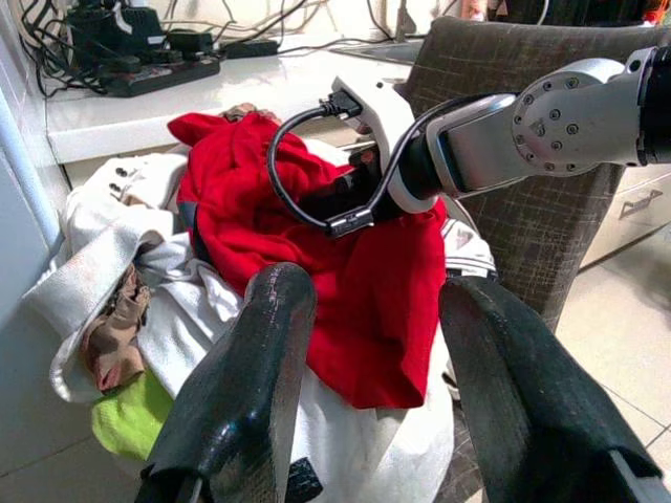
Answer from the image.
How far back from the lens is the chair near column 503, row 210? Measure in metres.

That's 0.553 m.

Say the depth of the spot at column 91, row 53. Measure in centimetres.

Depth: 75.2 cm.

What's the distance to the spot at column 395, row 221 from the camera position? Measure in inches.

Estimated at 12.6 in.

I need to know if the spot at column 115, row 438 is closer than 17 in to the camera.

yes

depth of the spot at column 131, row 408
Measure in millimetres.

I'd estimate 271 mm.

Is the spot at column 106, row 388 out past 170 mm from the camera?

yes

